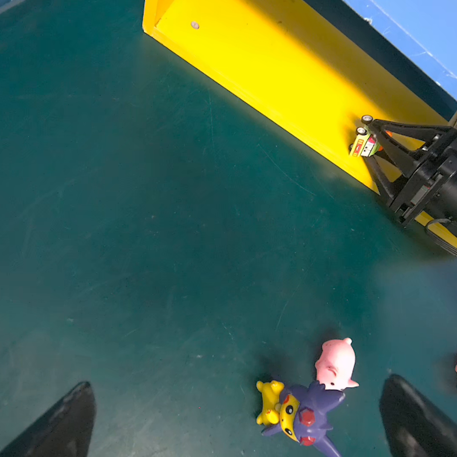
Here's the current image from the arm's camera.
The left/right gap between the gripper fingers and the purple-hooded figurine at (x=298, y=415) measures 1.8 inches right.
From the hand's current position, the pink pig at (x=335, y=364) is to the right.
Along the tool axis, the pink pig at (x=335, y=364) sits beyond the tool tip by 4.6 inches.
In the pointing direction, the distance still to close between the jaws and the purple-hooded figurine at (x=298, y=415) is 2.5 inches.
For the jaws to point directly at the purple-hooded figurine at (x=298, y=415), the camera frame direction is down.
